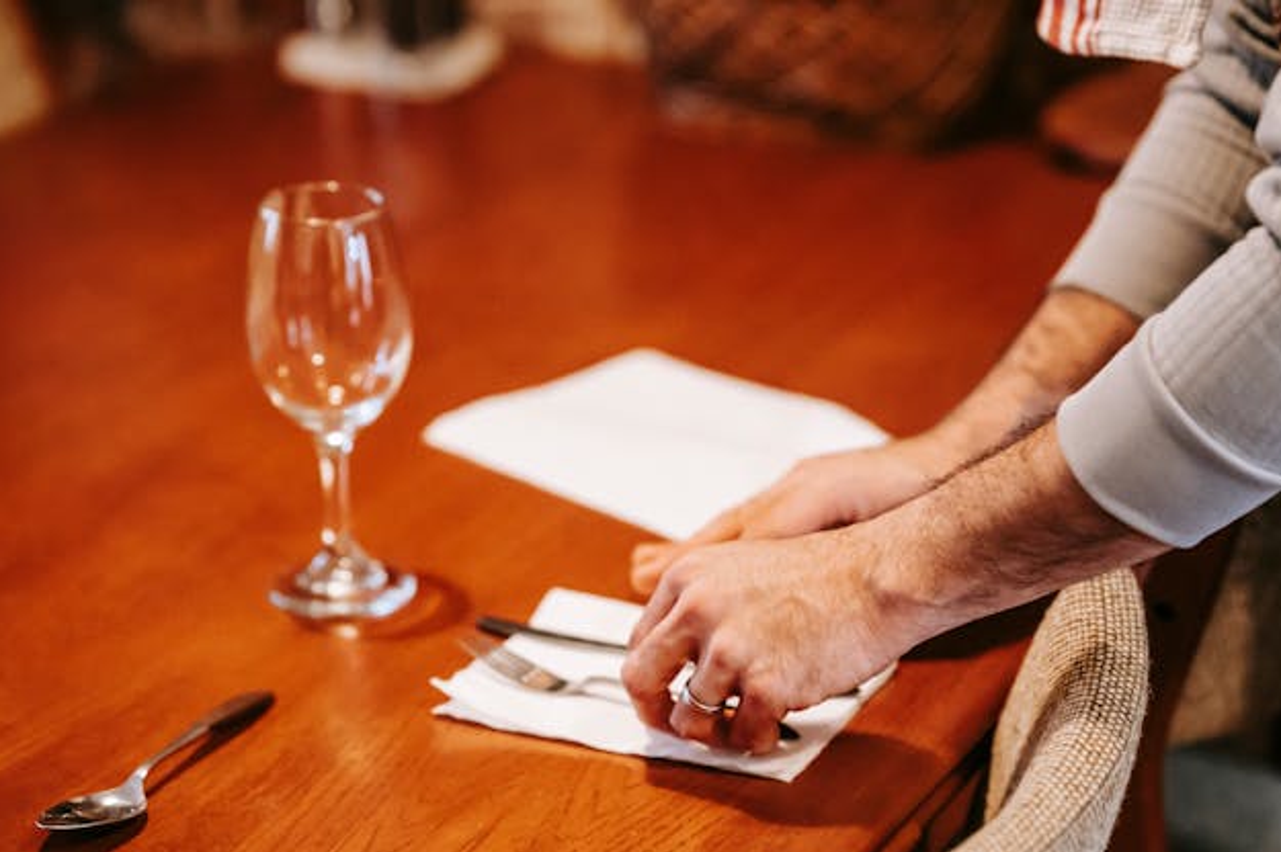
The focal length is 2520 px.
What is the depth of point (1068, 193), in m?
1.703
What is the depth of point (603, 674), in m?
1.079
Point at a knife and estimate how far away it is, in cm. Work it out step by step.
Position in the image: (540, 631)
Edges: (476, 621), (628, 648)
Apparent size = √((628 − 476)² + (648 − 621)²) = 154 px
Physical size ≈ 6.8 cm
Distance = focal length × physical size ÷ apparent size = 2520 × 6.8 ÷ 154 = 111.3 cm
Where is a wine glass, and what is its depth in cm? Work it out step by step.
Position in the image: (328, 367)
Edges: (320, 183), (345, 617)
Apparent size = √((345 − 320)² + (617 − 183)²) = 435 px
Physical size ≈ 19.3 cm
Distance = focal length × physical size ÷ apparent size = 2520 × 19.3 ÷ 435 = 111.8 cm
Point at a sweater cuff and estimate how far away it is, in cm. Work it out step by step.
Position in the image: (1154, 455)
Edges: (1075, 394), (1238, 517)
Apparent size = √((1238 − 1075)² + (517 − 394)²) = 204 px
Physical size ≈ 8.3 cm
Distance = focal length × physical size ÷ apparent size = 2520 × 8.3 ÷ 204 = 102.5 cm
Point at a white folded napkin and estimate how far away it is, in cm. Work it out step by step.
Position in the image: (650, 439)
Edges: (425, 435), (884, 439)
Apparent size = √((884 − 425)² + (439 − 435)²) = 459 px
Physical size ≈ 23.6 cm
Distance = focal length × physical size ÷ apparent size = 2520 × 23.6 ÷ 459 = 129.6 cm
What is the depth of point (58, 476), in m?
1.229
